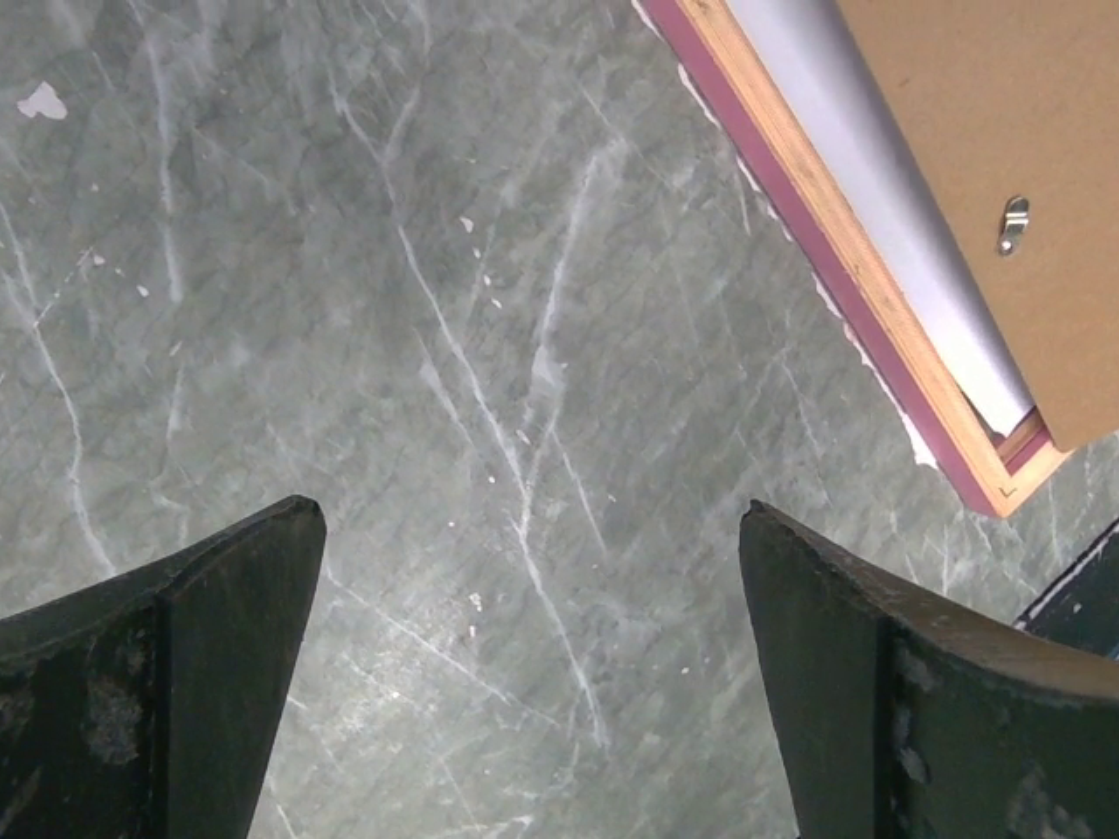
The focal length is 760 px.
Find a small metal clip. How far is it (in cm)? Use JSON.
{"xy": [1014, 214], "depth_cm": 28.3}
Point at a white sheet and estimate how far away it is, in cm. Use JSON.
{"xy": [798, 35], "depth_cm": 29.1}
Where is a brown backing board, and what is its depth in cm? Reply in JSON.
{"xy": [1097, 105], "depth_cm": 25.7}
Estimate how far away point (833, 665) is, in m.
0.099
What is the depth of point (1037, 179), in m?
0.275
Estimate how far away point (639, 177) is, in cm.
28.8
